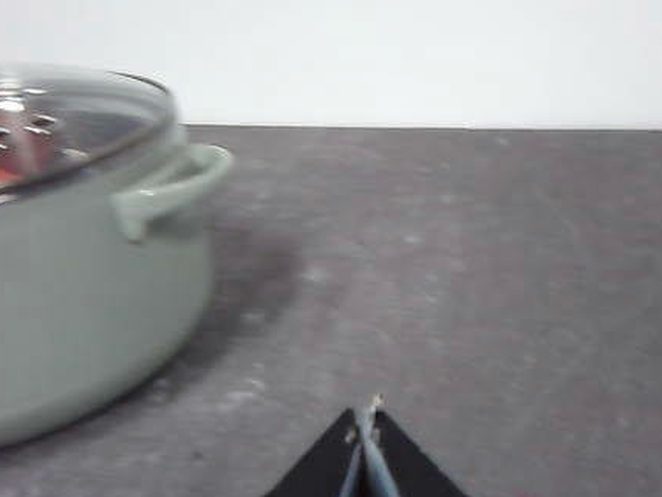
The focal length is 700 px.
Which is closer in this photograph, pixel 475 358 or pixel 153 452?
pixel 153 452

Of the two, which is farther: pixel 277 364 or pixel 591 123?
pixel 591 123

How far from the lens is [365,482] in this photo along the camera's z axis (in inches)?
4.43

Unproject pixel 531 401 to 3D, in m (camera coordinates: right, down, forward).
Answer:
(0.104, 0.080, 0.356)

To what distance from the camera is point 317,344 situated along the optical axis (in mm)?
419

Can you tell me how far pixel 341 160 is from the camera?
707mm

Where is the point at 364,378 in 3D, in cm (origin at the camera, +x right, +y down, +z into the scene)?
(1.8, 7.3, 38.5)

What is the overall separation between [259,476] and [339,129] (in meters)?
0.533

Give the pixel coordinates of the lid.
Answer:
(3, 115)

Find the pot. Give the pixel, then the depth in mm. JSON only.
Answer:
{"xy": [28, 311], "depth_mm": 314}

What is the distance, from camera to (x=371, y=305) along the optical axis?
454 mm

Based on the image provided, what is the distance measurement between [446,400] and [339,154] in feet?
1.326

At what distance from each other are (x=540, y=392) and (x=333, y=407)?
0.110m

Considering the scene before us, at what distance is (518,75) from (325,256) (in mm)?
339

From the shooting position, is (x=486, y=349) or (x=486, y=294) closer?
(x=486, y=349)

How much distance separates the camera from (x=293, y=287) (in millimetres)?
484

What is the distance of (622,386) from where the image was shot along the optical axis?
1.178 ft

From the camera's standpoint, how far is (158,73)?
0.826 metres

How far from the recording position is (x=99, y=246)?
0.328m
